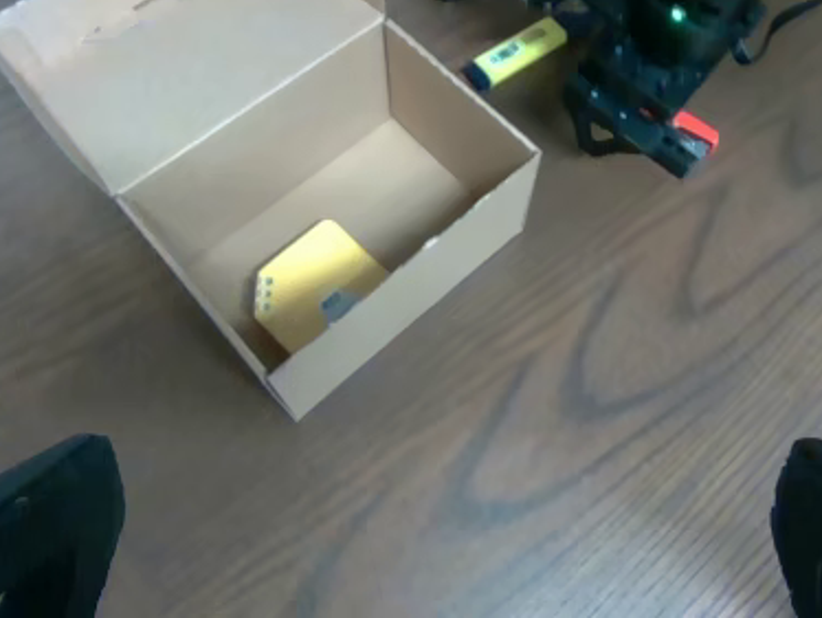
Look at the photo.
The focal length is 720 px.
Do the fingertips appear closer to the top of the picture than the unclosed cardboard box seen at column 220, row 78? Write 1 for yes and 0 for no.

0

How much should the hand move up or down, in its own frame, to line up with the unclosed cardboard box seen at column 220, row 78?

down: 3.8 centimeters

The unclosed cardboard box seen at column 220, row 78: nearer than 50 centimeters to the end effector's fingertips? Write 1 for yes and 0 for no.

1

